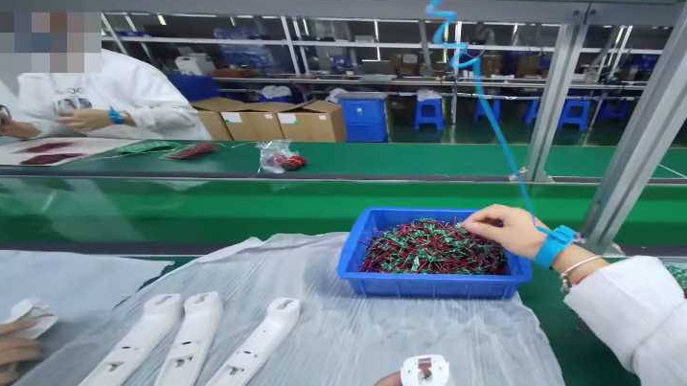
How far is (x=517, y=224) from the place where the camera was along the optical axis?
0.958ft

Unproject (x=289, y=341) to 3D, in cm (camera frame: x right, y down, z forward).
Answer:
(-5.9, 22.9, 37.9)

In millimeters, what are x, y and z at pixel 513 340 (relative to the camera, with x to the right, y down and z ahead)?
(190, 229, 298)

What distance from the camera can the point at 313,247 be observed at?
0.531m

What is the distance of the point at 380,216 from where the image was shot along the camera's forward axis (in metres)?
0.516

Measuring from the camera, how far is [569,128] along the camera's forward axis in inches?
169.21

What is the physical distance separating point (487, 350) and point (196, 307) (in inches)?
14.36

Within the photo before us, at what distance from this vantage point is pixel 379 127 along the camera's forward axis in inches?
141.12

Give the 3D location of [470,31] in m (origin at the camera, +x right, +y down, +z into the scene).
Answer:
(1.551, -2.723, 3.529)

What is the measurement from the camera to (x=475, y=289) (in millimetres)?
362

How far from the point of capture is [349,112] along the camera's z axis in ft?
11.422

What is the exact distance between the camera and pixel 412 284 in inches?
14.98

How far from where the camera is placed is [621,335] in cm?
18.7
